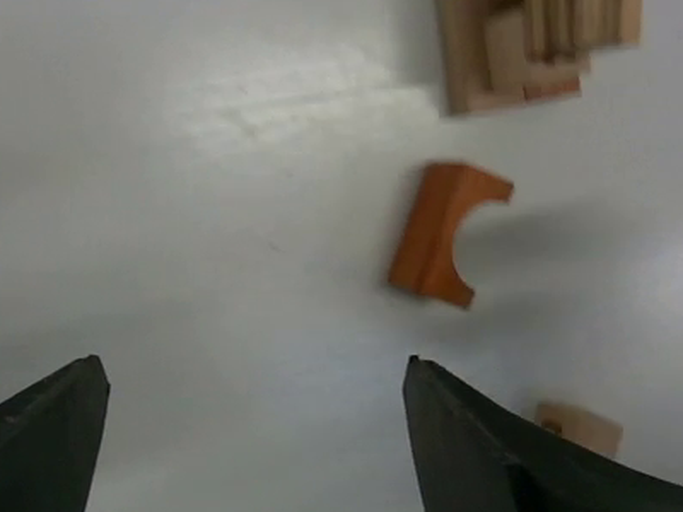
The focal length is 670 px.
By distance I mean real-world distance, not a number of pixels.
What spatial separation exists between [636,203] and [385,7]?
16.8 centimetres

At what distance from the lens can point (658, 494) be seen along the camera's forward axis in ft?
0.243

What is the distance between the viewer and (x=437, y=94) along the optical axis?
31.4 centimetres

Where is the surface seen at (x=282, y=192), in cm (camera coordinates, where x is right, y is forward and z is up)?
(-2.6, 29.5, 2.8)

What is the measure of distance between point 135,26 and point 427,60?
129 millimetres

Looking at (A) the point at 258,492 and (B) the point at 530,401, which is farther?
(B) the point at 530,401

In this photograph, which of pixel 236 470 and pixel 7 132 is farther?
pixel 236 470

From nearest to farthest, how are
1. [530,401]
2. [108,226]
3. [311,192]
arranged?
[108,226] < [311,192] < [530,401]

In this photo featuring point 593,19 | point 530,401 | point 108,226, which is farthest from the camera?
point 530,401

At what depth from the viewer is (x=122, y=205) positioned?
0.272m

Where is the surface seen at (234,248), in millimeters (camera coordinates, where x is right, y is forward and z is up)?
(-47, 290, 3)

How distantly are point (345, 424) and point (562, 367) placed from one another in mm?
122

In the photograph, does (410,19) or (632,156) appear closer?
(410,19)

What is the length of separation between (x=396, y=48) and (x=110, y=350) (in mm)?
183

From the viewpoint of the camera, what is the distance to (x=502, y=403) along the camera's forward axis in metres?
0.350

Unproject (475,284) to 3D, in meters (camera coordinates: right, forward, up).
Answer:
(0.065, 0.335, -0.014)

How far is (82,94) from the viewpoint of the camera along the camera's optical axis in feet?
0.856

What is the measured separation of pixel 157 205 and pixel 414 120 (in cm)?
12.2

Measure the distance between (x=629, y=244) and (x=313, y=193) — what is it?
176 millimetres

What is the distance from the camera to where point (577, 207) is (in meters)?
0.349

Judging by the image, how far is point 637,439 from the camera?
38.5cm

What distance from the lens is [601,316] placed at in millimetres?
364

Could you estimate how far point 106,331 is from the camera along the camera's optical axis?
0.276 m
